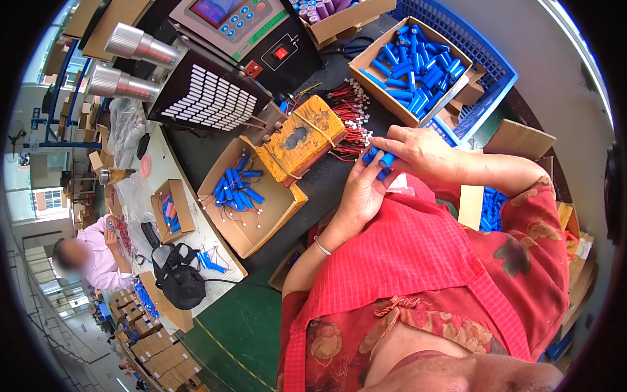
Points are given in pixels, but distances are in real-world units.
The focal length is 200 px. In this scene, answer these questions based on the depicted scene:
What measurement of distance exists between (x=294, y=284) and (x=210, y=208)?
0.280 m

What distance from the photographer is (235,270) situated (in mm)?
465

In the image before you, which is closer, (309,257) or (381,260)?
(381,260)

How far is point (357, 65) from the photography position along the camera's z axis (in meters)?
0.335

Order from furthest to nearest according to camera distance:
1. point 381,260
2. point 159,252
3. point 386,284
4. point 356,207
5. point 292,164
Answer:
point 159,252 > point 292,164 > point 356,207 > point 381,260 > point 386,284

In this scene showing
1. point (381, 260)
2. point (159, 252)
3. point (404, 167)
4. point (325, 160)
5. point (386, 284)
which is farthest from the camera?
point (159, 252)

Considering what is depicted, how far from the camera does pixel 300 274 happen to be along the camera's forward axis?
35.0cm

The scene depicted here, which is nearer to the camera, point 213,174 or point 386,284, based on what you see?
point 386,284

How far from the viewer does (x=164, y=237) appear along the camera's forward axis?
0.495m

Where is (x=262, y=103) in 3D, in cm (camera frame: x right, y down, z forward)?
(-5.9, -10.7, 21.1)

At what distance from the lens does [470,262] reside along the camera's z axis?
0.158 meters

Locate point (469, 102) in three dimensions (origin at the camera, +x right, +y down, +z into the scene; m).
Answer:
(1.001, -0.597, 0.899)

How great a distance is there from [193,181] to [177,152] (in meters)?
0.136

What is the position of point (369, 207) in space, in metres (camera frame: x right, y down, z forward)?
(0.089, 0.018, 0.312)

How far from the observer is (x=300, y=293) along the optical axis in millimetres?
332

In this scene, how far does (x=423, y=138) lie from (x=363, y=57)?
21.8cm

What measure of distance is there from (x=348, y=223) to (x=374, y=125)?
210 mm

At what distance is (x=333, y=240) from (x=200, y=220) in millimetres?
383

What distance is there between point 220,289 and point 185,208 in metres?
0.252

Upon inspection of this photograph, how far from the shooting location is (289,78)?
16.58 inches

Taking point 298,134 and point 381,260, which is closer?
point 381,260

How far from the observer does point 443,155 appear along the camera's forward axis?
235mm

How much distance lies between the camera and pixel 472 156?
22.2 centimetres
